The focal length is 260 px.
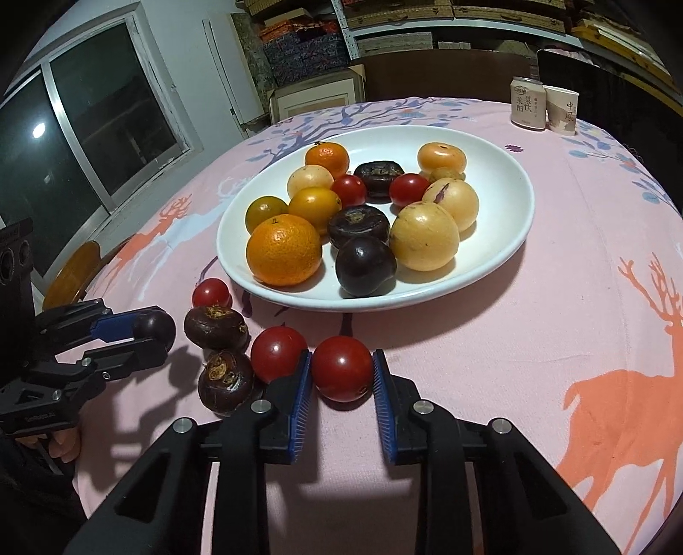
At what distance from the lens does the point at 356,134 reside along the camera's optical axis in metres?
0.27

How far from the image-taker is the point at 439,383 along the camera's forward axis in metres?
0.12

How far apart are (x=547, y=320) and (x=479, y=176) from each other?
5.70 inches

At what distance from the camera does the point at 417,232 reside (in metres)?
0.13

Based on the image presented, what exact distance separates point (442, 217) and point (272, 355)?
0.11 m

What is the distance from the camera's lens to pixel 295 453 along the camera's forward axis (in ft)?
0.23

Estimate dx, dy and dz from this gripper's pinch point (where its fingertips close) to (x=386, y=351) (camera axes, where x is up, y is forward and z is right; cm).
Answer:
(0.4, 0.6, 2.1)

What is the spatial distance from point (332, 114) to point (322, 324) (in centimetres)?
57.1

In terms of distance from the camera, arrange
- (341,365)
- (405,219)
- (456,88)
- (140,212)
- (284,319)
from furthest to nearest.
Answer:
(140,212), (456,88), (284,319), (405,219), (341,365)

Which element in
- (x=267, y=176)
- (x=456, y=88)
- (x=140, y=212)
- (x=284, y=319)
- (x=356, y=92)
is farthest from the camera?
(x=356, y=92)

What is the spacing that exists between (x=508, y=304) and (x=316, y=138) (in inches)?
16.33

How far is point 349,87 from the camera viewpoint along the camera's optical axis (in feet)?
3.48

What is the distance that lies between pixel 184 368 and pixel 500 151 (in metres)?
0.31

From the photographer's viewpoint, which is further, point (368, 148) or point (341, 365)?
point (368, 148)

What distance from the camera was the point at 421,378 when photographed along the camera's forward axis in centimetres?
12.0

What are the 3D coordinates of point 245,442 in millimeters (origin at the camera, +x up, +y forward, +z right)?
(-43, 61, -28)

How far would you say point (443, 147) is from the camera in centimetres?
19.6

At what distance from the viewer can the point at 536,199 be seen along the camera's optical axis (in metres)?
0.18

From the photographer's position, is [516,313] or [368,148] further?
[368,148]

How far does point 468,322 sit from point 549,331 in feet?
0.16

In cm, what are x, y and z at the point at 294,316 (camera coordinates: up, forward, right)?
(-1.6, 16.6, -3.1)

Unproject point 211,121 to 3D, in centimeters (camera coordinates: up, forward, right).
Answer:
(96.5, 112.2, -74.7)

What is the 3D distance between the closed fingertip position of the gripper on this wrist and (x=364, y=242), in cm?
6.3

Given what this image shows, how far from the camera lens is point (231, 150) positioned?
51.3cm

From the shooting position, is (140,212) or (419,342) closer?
(419,342)

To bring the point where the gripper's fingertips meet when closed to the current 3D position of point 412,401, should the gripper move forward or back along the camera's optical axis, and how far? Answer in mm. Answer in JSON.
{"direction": "back", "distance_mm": 45}

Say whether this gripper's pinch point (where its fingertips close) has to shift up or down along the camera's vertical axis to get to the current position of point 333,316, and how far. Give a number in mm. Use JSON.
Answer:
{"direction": "up", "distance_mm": 21}
